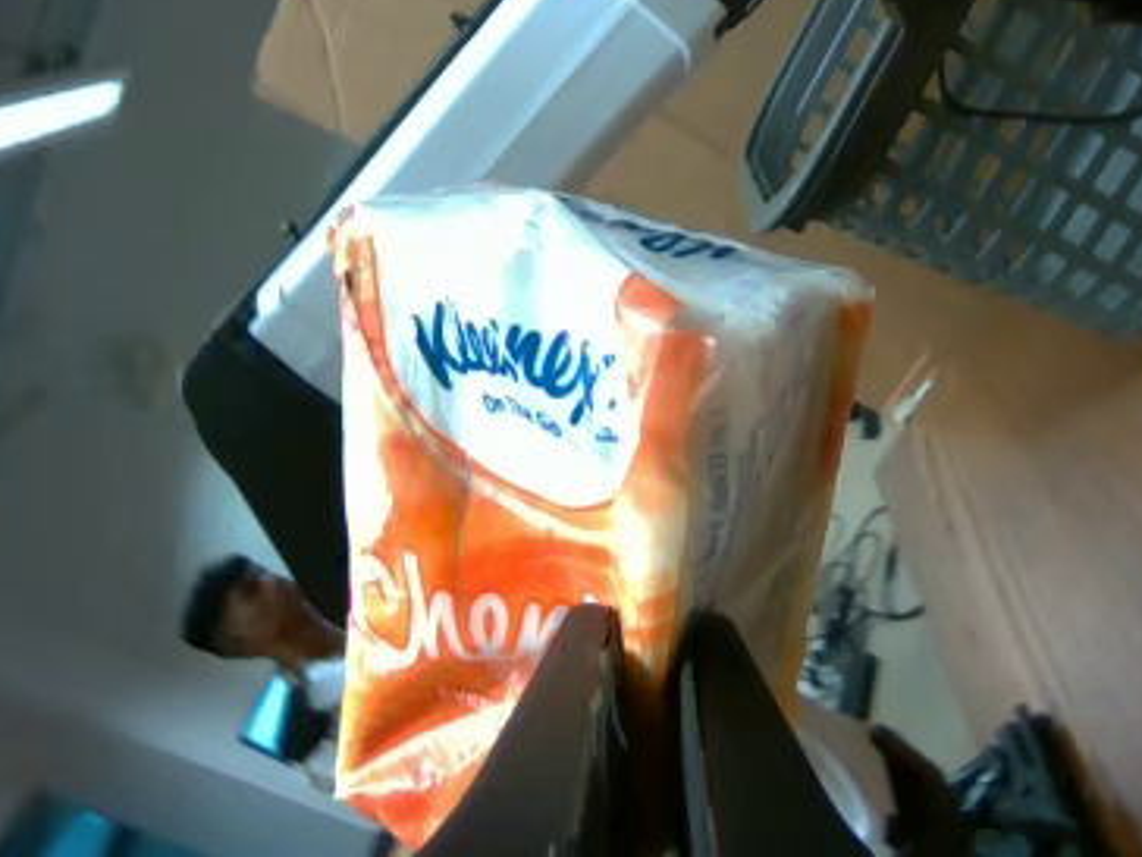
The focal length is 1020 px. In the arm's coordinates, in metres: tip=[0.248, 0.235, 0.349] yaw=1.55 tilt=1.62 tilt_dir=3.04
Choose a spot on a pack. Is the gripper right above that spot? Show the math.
Pack: pixel (581, 481)
Where the gripper would land: (663, 661)
Error right in the picture ≈ 0.012 m, ignoring height (the point only appears left of the landing spot because of the viewpoint)
Error up in the picture ≈ 0.003 m
Picture right, in the arm's axes = (cos(yaw), sin(yaw)) = (cos(1.55), sin(1.55)) = (0.021, 1.000)
Picture up, in the arm's axes = (-sin(yaw), cos(yaw)) = (-1.000, 0.021)
Move = error right * picture right + error up * picture up = 0.012 * (0.021, 1.000) + 0.003 * (-1.000, 0.021) = (-0.003, 0.012) m
New position = tip + move = (0.248, 0.235) + (-0.003, 0.012) = (0.245, 0.247) m
Distance to move = sqrt((-0.003)^2 + 0.012^2) = 0.012 m
Lined up (within 0.02 m)? 0.012 < 0.02, so yes
